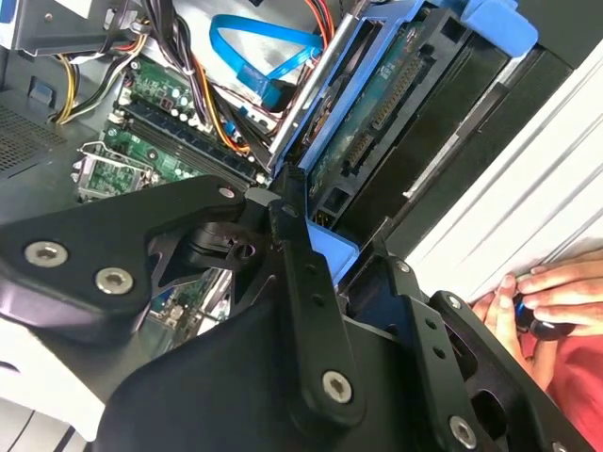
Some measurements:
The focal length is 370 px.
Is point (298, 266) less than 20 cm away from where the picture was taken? Yep.
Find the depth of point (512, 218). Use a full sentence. The scene depth at point (512, 218) is 40.2 cm.
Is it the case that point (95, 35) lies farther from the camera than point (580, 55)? Yep.
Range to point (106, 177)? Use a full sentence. From the viewpoint of this photo, point (106, 177) is 39.4 cm away.
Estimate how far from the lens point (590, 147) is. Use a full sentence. Point (590, 147) sits 36.0 cm from the camera.
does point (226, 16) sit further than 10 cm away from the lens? Yep.
